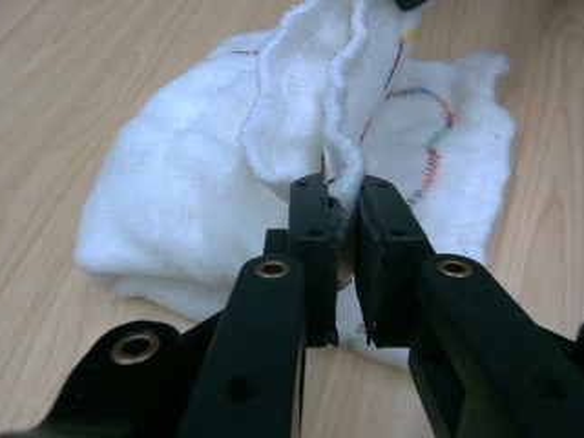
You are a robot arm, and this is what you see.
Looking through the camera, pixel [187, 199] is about 13.0 cm away.
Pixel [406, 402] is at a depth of 12.8 cm.
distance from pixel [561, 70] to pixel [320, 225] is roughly 18.5 cm
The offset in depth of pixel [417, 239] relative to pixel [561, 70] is -11.4 cm.
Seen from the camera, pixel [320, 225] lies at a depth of 8.1 cm.
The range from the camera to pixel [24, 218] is 18.9 cm.
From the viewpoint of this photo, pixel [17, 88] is 24.0 cm away.
